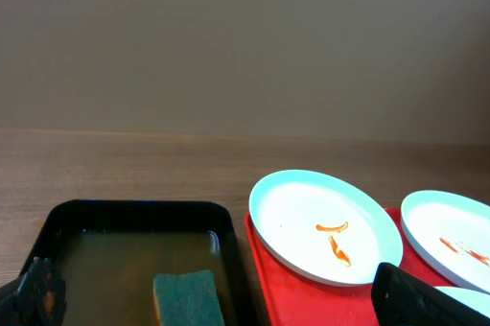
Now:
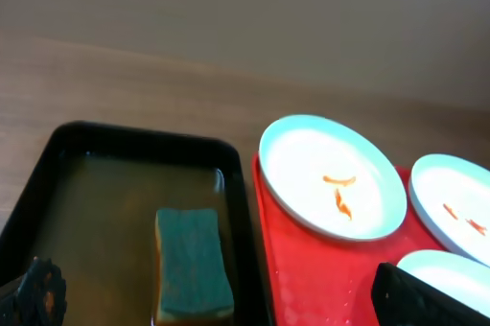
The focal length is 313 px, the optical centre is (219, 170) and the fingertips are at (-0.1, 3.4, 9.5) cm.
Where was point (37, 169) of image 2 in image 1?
[34, 250]
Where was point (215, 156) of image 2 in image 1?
[207, 219]
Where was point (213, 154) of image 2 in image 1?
[205, 217]
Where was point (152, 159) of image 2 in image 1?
[147, 229]
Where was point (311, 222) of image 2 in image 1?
[310, 273]
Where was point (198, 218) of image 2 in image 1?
[194, 280]
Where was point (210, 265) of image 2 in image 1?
out of view
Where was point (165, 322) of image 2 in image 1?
out of view
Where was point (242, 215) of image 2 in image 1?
[238, 273]
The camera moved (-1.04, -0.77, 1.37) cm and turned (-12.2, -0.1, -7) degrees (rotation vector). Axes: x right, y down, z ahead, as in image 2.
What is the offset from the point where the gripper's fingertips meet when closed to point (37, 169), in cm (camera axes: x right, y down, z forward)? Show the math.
In image 1: (34, 250)
Lens distortion: small
Without the rotation = (34, 250) rotated by (12.2, 0.1, 7) degrees = (35, 160)
Shift in y = 160 - 169 = -9 px, too small to triangulate
Estimated depth ≈ 26.4 cm
Right of the camera ≈ -15.5 cm
Down from the camera ≈ -0.1 cm
From the fingertips = (right, down, depth) - fingertips = (-15.5, -0.1, 26.4) - (-0.1, 3.4, 9.5) = (-15.4, -3.5, 16.9) cm
Between the fingers? no
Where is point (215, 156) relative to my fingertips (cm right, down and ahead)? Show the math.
In image 1: (207, 219)
Lens distortion: small
Without the rotation = (207, 219) rotated by (12.2, 0.1, 7) degrees = (206, 150)
Shift in x = 206 - 215 = -9 px, too small to triangulate
Estimated depth ≈ 35.0 cm
Right of the camera = (x - centre x) * depth / focal length = (215 - 219) * 35.0 / 313 = -0.4 cm
Down from the camera = (y - centre y) * depth / focal length = (156 - 170) * 35.0 / 313 = -1.6 cm
From the fingertips = (right, down, depth) - fingertips = (-0.4, -1.6, 35.0) - (-0.1, 3.4, 9.5) = (-0.3, -5.0, 25.5) cm
Between the fingers? no
